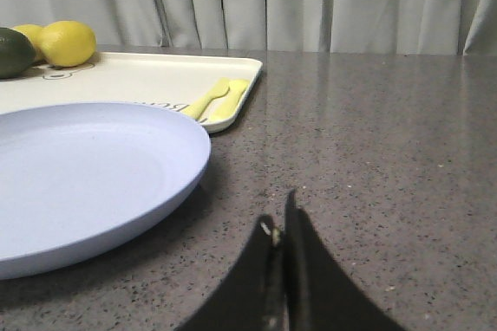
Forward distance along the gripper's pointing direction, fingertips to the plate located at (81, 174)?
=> It's 7.8 in.
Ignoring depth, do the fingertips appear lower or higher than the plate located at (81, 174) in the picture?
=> In the picture, the fingertips appear lower than the plate located at (81, 174).
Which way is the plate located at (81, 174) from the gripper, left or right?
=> Left.
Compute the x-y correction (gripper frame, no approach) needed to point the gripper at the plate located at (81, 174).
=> The gripper should go 6.0 in left and 3.1 in down.
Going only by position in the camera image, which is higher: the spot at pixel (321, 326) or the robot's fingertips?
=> The robot's fingertips are higher in the camera image.
